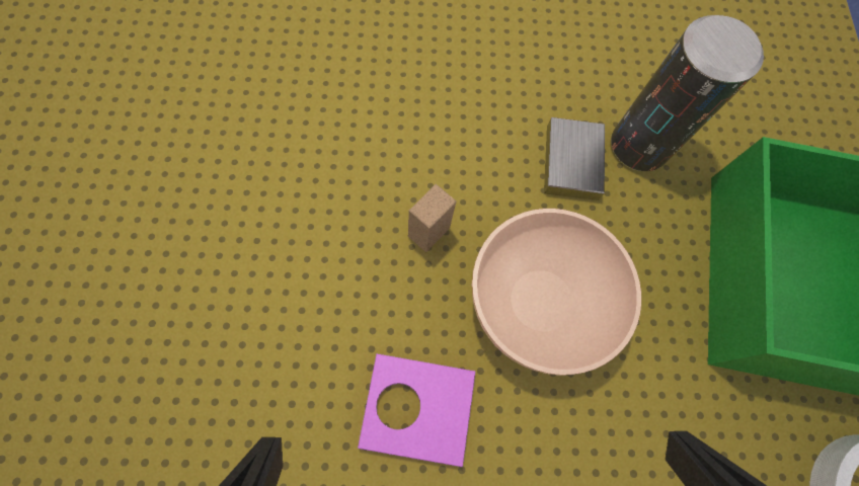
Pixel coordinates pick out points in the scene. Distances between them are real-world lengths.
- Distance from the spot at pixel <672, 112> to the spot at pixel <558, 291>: 0.155 metres
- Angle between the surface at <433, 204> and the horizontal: 0 deg
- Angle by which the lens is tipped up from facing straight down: 19 deg
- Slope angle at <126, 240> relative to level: 0 deg
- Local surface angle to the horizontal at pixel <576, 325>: 29 deg
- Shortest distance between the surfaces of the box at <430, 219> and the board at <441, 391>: 0.087 metres
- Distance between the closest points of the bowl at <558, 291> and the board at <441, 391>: 0.027 metres
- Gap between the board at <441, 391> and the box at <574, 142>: 0.161 metres
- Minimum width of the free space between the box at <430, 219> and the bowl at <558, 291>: 0.033 metres
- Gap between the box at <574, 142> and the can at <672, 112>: 0.010 metres
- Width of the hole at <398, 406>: 0.032 metres
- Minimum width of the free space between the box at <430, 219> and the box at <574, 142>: 0.087 metres
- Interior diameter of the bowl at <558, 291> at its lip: 0.115 metres
